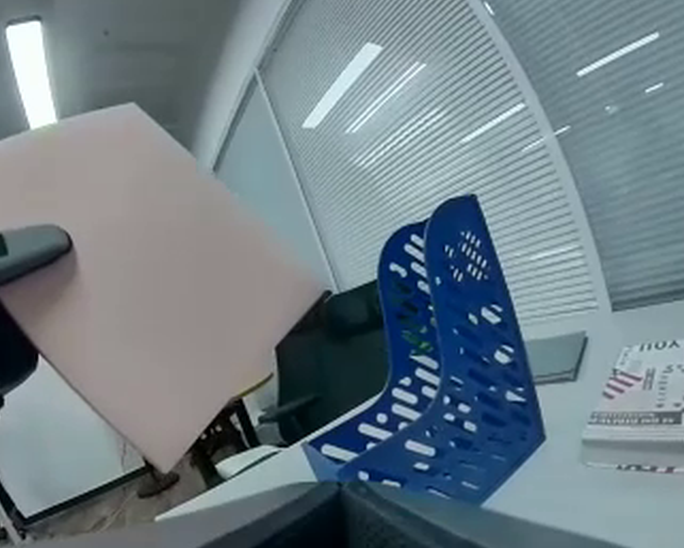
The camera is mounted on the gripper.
Q: Tell me the distance between the camera and point column 188, row 401.
A: 21.3 cm.
Q: Find any folder and give the pixel.
A: column 128, row 263
Q: Does this frame include the file holder? Return a boolean.
A: True
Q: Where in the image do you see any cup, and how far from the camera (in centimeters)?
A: No cup in view, so I can't say.
